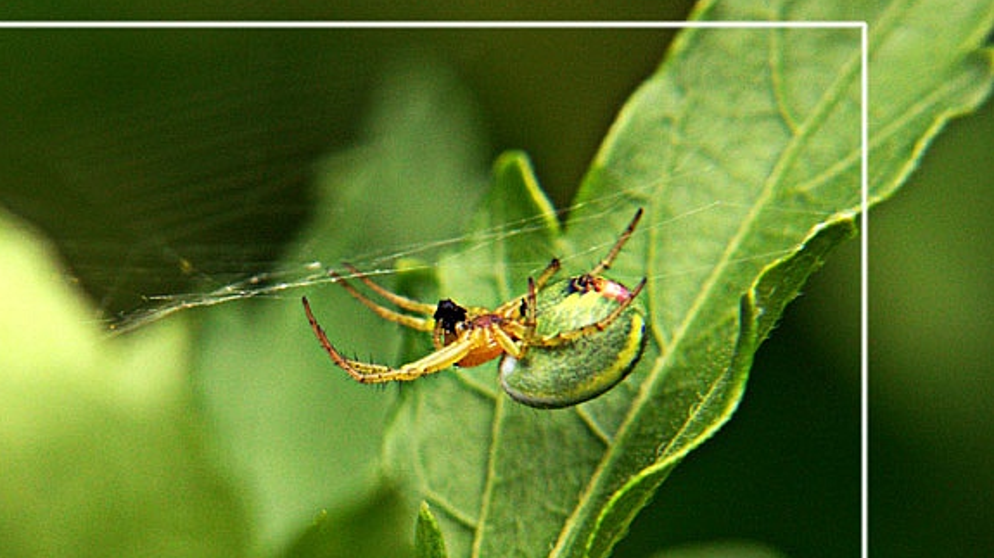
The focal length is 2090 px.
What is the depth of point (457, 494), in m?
0.063
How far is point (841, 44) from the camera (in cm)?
6.9
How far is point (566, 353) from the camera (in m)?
0.065
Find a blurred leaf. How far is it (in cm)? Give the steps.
Location: (273, 336)
Edges: (260, 536), (443, 73)
Apparent span = √((443 − 260)² + (536 − 73)²) = 498 px
Physical span ≈ 2.1 cm
Depth = focal length × physical span ÷ apparent span = 2090 × 2.1 ÷ 498 = 8.8 cm
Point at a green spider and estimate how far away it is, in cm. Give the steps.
Location: (519, 334)
Edges: (322, 341), (643, 330)
Apparent span = √((643 − 322)² + (341 − 330)²) = 321 px
Physical span ≈ 1.0 cm
Depth = focal length × physical span ÷ apparent span = 2090 × 1.0 ÷ 321 = 6.5 cm
